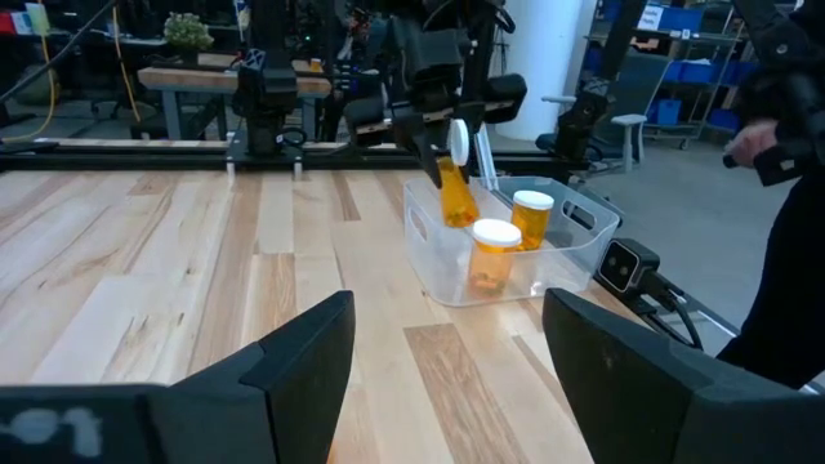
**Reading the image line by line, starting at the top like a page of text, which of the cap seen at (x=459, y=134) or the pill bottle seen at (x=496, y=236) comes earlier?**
The cap.

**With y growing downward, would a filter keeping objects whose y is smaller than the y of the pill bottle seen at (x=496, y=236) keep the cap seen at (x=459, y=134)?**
Yes.

